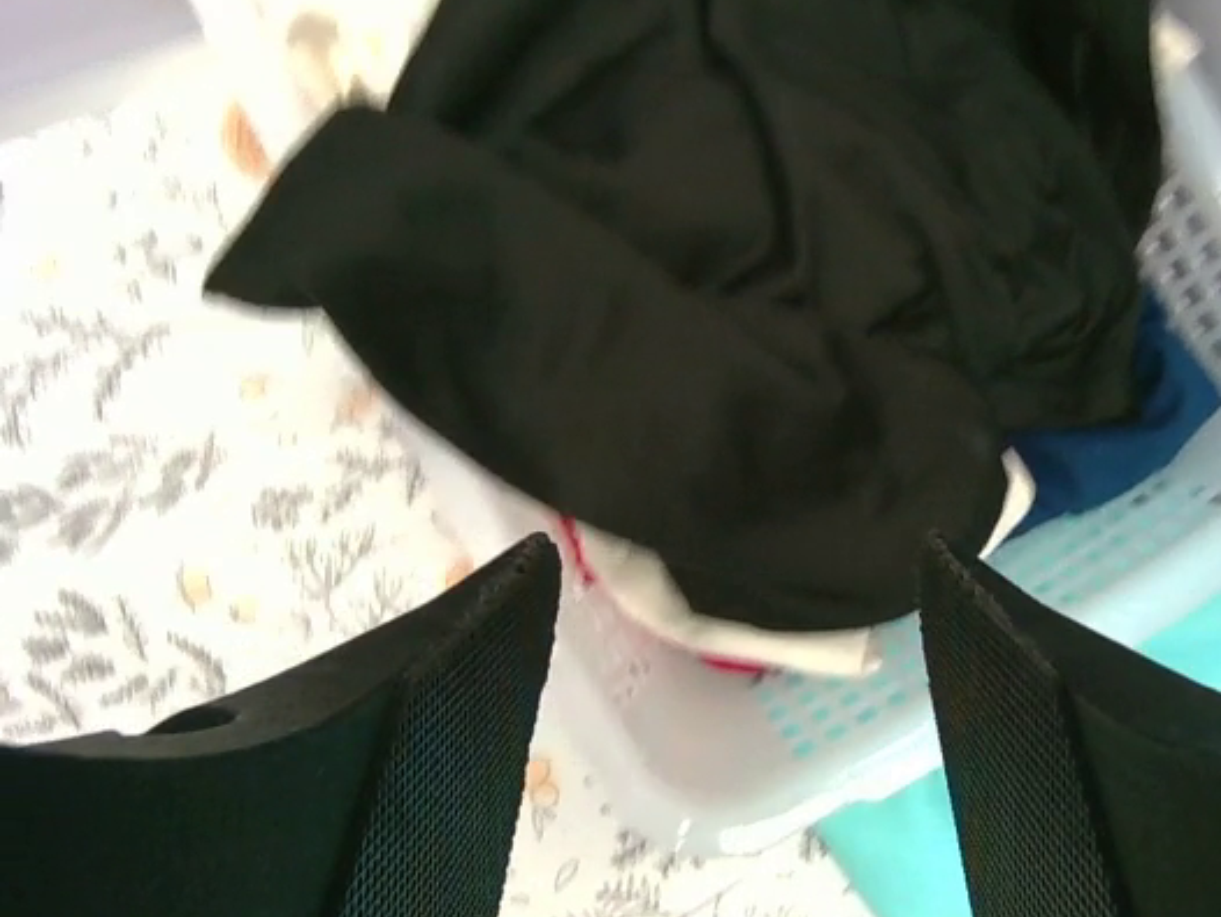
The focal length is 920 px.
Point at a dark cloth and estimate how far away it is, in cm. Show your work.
Position in the image: (739, 205)
Opposite edges: (230, 249), (1131, 249)
Apparent size = 1131 - 230 = 901 px
Actual size: about 27.1 cm
Distance from the camera = focal length * actual size / apparent size = 920 * 27.1 / 901 = 27.7 cm
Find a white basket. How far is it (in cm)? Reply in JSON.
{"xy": [720, 762], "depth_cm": 26.3}
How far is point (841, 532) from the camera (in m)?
0.264
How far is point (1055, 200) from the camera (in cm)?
31.1
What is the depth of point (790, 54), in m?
0.298
